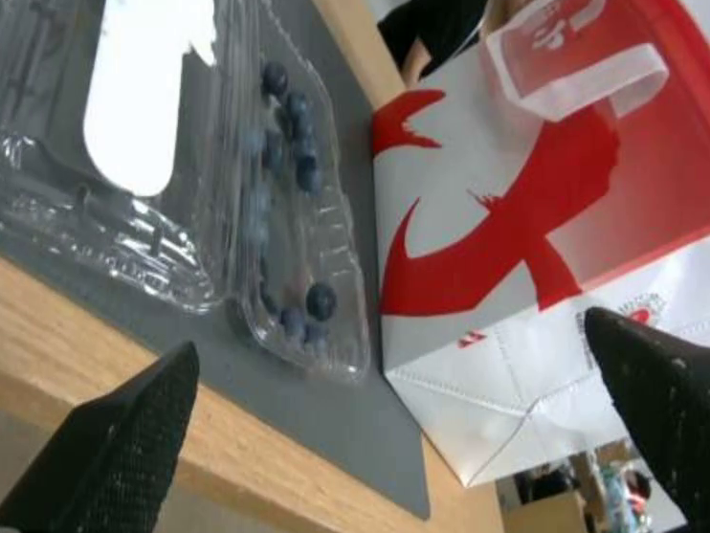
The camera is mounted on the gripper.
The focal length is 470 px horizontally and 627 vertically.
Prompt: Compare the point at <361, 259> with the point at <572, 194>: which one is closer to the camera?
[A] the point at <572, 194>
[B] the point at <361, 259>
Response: A

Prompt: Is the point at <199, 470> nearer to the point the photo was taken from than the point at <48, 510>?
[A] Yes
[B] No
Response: B

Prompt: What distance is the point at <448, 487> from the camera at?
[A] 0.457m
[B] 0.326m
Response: A

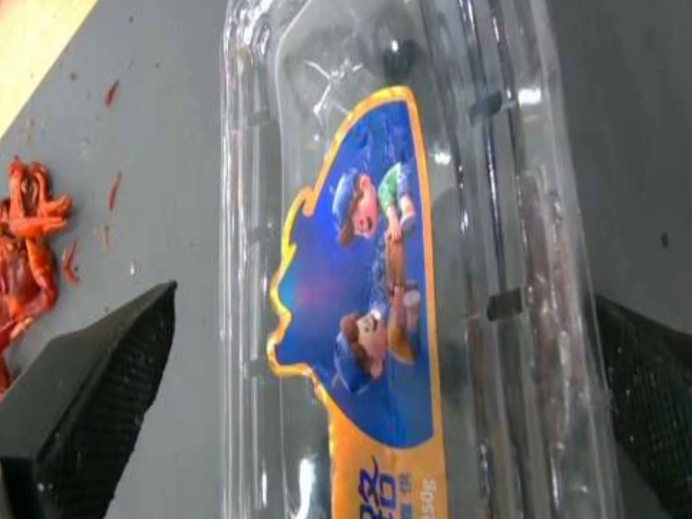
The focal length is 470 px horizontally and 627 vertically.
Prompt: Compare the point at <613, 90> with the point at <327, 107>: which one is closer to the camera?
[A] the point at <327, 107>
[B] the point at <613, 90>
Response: B

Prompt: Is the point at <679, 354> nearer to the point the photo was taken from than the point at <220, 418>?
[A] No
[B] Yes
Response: B

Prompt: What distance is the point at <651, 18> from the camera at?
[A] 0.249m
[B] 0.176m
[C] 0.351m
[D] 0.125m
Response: D

